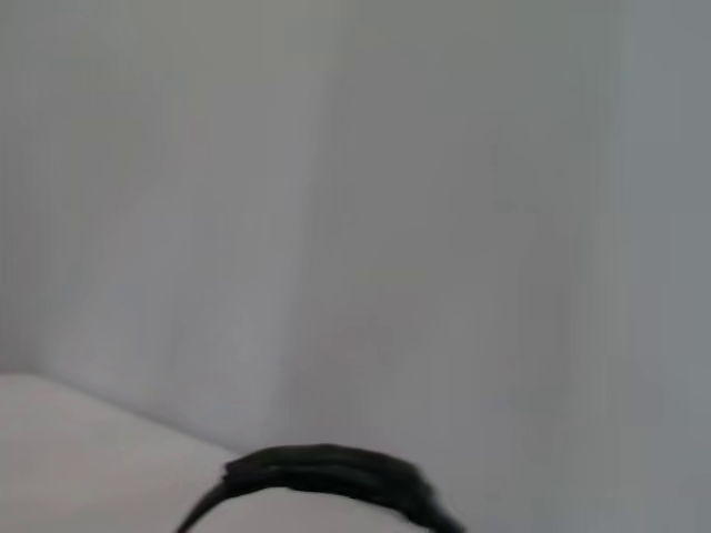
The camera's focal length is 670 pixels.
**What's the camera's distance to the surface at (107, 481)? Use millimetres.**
roughly 576 mm

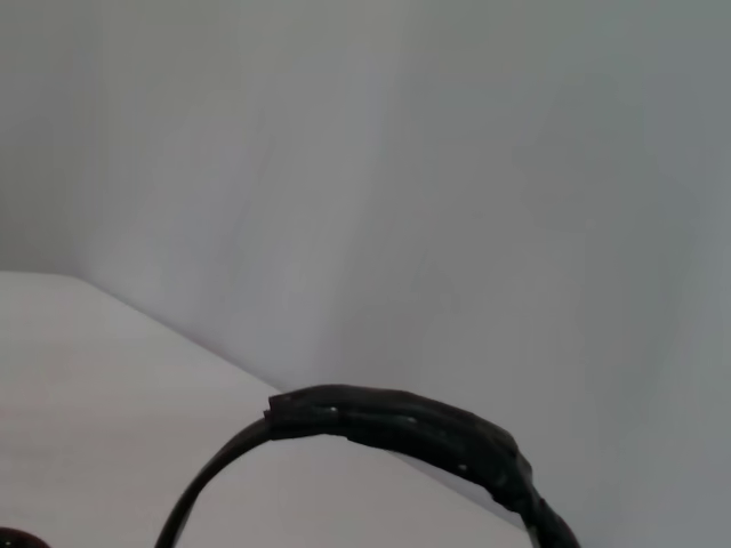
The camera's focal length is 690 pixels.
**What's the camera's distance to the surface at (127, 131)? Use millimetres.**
roughly 844 mm

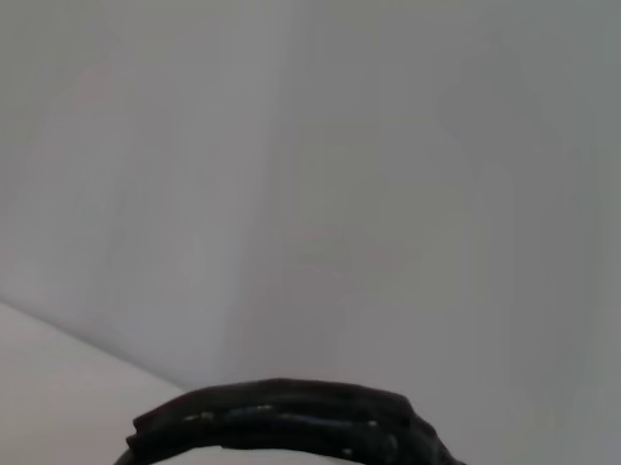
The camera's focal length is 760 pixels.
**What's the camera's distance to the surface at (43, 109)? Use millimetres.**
roughly 798 mm

